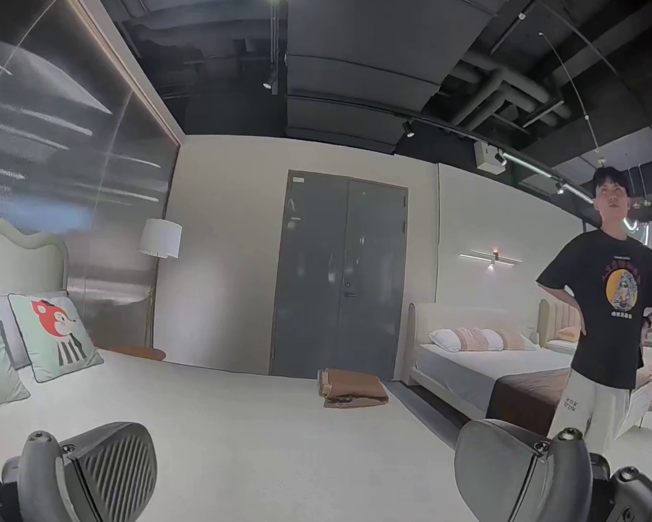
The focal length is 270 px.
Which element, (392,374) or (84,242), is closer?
(84,242)

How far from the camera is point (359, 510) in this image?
1.303 feet

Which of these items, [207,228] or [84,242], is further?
[207,228]

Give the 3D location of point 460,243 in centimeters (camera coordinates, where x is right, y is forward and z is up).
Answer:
(173.8, 326.3, 26.1)

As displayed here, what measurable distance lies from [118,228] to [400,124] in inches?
114.64

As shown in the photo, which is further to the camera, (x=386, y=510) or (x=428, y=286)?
(x=428, y=286)

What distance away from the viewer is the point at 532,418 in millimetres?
1075

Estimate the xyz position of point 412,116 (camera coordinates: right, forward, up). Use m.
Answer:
(0.873, 2.436, 1.454)

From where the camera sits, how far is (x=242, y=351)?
2.747 meters

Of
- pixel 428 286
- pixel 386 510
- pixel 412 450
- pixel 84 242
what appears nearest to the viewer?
pixel 386 510

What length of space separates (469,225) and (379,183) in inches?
52.18

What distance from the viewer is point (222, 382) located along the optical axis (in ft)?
3.535

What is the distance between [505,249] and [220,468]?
4.055 m

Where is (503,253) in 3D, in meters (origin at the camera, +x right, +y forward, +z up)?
(2.495, 3.339, 0.162)

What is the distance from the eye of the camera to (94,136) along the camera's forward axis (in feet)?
4.514

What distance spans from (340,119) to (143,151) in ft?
6.686

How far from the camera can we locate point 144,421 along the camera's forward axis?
0.595 m

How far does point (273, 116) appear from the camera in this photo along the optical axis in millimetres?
3104

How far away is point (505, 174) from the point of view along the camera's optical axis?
3.590 meters

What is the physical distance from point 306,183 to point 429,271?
70.26 inches

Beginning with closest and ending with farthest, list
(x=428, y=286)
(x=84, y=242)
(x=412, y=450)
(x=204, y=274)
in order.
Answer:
(x=412, y=450), (x=84, y=242), (x=204, y=274), (x=428, y=286)

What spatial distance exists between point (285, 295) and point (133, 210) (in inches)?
70.60

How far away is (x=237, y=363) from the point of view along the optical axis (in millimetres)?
2722
